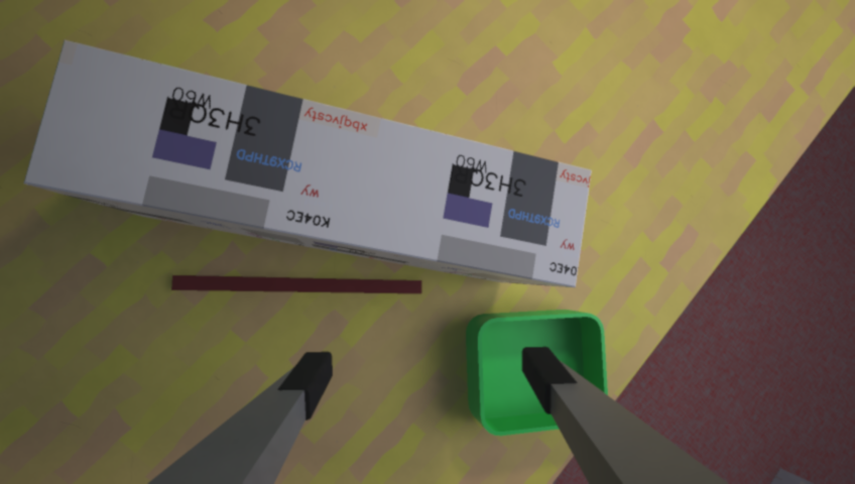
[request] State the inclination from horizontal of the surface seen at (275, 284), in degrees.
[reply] 0
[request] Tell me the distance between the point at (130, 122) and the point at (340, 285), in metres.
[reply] 0.16
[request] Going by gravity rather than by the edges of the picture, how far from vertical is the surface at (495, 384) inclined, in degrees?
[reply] 90
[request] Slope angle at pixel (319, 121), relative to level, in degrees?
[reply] 0
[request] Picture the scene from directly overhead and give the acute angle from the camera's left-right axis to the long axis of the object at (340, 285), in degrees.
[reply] 1
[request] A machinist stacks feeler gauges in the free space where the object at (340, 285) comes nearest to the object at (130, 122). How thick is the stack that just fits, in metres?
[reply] 0.01
